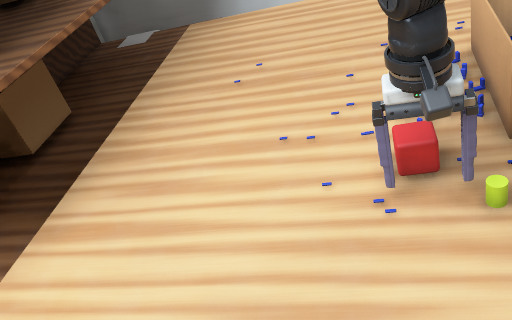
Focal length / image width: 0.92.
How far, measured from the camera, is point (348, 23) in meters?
1.150

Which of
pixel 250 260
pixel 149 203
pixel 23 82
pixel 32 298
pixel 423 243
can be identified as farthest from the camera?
pixel 23 82

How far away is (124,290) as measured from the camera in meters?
0.624

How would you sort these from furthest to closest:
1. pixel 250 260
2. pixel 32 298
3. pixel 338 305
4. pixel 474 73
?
pixel 474 73 > pixel 32 298 > pixel 250 260 > pixel 338 305

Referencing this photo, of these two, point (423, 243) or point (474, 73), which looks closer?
point (423, 243)

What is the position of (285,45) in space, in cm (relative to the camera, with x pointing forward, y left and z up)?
(114.6, -7.1, 27.7)

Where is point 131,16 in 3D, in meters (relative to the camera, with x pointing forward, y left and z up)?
(2.228, 0.586, 0.676)

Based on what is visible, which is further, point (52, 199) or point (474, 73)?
point (52, 199)

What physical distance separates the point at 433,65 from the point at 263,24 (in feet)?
2.958

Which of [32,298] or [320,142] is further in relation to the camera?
[320,142]

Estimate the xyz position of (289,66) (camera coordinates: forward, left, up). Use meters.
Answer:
(1.044, -0.074, 0.206)

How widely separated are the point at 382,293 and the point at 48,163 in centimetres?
101.5

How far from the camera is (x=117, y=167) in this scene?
0.890 meters

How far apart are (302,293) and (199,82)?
0.681m

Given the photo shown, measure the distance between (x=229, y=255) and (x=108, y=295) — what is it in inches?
6.62

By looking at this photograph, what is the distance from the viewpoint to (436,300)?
490mm

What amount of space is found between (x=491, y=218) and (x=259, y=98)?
0.523m

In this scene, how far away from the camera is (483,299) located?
47.7cm

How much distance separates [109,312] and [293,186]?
0.999ft

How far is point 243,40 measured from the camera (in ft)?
4.102

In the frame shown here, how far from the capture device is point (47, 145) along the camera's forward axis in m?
1.343

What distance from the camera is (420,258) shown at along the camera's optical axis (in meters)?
0.537

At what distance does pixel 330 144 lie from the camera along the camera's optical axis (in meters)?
0.764
